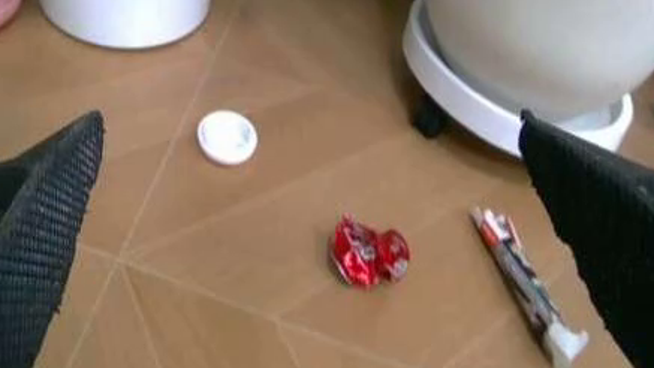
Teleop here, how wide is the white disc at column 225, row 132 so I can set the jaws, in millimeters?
91 mm
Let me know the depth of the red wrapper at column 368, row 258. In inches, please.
24.0 in
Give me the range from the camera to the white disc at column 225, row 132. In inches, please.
29.9 in
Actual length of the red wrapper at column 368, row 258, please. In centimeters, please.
9.9 cm
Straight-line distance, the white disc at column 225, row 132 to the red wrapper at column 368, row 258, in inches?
10.7 in
